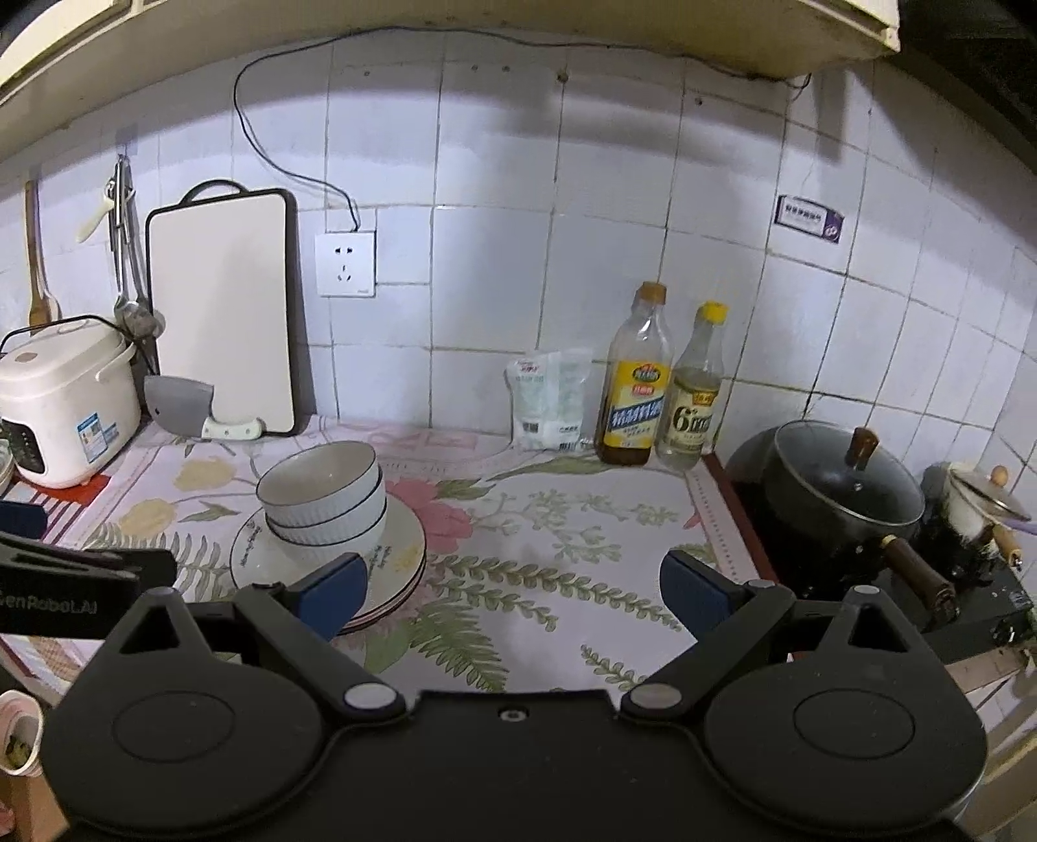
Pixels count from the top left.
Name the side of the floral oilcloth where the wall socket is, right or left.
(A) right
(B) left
(B)
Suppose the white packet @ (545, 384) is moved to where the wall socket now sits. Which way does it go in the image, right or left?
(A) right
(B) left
(B)
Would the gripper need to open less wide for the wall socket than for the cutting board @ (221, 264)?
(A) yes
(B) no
(A)
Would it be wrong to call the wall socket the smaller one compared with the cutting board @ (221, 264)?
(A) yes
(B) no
(B)
